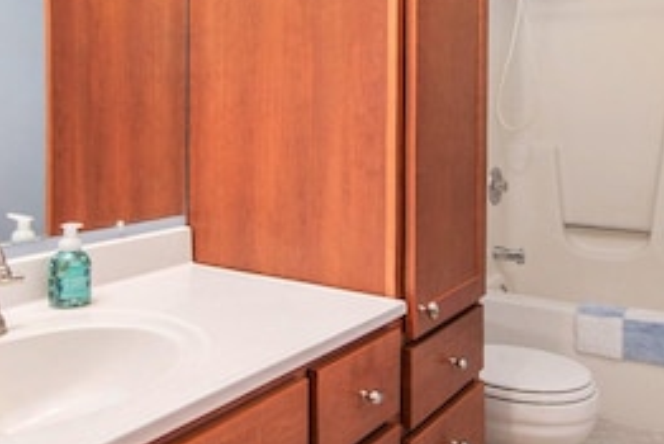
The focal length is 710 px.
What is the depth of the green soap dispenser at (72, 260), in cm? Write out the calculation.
Edge pixels: (69, 222), (68, 309)
Real span ≈ 15.8 cm
Span in the image = sqrt((69 - 68)^2 + (309 - 222)^2) = 87 px
Distance from the camera = focal length * real span / span in the image = 710 * 15.8 / 87 = 128.9 cm
